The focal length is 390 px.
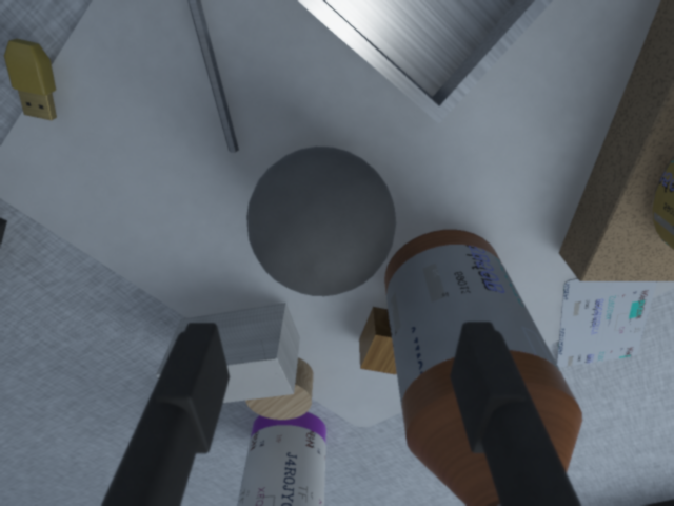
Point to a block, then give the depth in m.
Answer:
(377, 343), 0.239 m

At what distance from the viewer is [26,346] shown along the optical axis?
28.3 centimetres

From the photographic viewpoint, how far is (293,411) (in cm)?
28.6

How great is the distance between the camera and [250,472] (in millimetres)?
294

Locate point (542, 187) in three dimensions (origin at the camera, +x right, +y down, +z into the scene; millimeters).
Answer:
(107, -34, 203)

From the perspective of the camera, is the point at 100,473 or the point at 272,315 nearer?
the point at 272,315

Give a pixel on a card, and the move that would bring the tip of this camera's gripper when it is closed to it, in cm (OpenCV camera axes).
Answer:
[602, 319], offset (17.5, 1.7, 15.1)

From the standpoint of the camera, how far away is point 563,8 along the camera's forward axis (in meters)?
0.157

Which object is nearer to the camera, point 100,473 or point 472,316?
point 472,316

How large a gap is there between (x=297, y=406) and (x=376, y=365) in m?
0.073

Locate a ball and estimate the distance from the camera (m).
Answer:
(321, 221), 0.144 m

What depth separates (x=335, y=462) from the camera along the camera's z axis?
38.0cm

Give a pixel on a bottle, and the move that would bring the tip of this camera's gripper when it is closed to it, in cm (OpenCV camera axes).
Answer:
(425, 343), offset (3.7, 1.1, 5.9)

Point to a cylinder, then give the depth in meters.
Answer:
(290, 402), 0.279 meters

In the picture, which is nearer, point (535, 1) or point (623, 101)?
point (535, 1)

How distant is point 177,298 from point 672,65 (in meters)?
0.272

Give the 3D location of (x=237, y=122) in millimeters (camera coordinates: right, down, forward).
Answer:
(-47, -61, 185)

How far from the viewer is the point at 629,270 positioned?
0.201 m

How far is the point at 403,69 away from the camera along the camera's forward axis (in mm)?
167

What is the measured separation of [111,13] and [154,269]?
0.135m

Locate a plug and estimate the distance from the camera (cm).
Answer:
[32, 78], 16.5 cm

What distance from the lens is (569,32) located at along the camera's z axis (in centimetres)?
16.1

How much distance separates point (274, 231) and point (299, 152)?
3.6 centimetres
